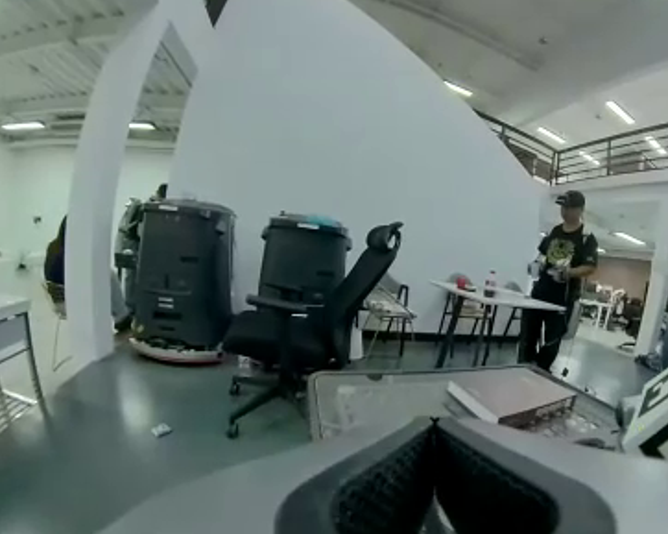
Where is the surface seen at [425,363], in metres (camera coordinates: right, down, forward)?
(0.751, 0.831, 2.209)

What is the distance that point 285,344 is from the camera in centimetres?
115.8

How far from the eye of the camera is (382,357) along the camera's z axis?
2288 mm

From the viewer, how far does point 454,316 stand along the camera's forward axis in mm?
1802

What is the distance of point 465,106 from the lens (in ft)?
8.597

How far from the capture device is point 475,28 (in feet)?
14.538

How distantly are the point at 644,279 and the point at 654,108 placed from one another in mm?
4462

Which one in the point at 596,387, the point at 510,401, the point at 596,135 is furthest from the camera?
the point at 596,135

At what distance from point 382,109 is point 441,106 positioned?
66.7 centimetres

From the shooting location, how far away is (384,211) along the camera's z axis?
2643 mm

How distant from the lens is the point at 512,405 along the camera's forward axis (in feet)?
1.314

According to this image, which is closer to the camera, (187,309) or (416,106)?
(187,309)

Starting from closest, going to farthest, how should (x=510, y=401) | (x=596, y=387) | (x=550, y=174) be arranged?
(x=510, y=401), (x=596, y=387), (x=550, y=174)

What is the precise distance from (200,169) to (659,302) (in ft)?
18.153

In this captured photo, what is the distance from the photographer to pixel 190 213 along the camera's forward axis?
1.790 metres

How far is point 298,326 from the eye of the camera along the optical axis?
1.640 meters

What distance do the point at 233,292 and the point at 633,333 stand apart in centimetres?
721.2

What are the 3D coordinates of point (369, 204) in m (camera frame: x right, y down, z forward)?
(0.323, -0.597, 2.621)

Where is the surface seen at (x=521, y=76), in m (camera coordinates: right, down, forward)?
(4.178, -4.863, 5.072)

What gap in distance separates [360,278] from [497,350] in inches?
90.06

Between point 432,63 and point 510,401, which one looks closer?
point 510,401

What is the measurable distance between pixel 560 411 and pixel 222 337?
6.789 feet

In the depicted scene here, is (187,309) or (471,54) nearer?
(187,309)
